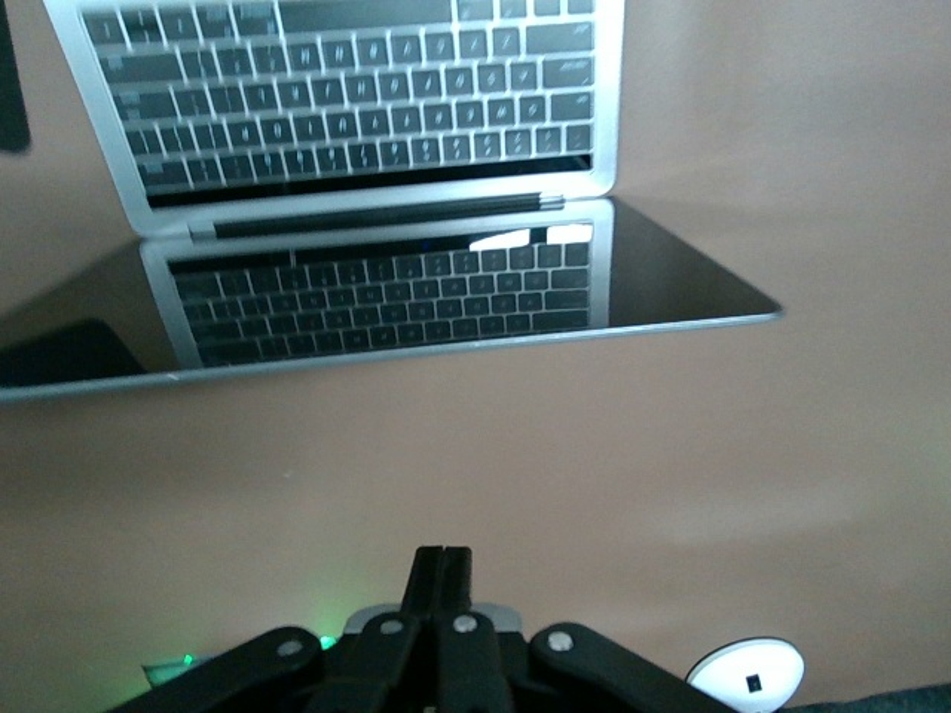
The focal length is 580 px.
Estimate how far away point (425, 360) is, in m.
0.423
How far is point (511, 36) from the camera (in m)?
0.322
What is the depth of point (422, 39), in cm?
31.8
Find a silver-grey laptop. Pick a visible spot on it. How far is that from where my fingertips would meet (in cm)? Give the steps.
Where the fingertips would meet: at (444, 580), depth ≈ 16.4 cm
Silver-grey laptop: at (348, 174), depth ≈ 34.9 cm
Forward = object depth - fingertip depth = 34.9 - 16.4 = 18.5 cm
Right of the fingertips ≈ -7.0 cm
Down from the fingertips ≈ -17.7 cm
Total distance = √(forward² + right² + down²) = √(18.5² + (-7.0)² + (-17.7)²) = 26.5 cm
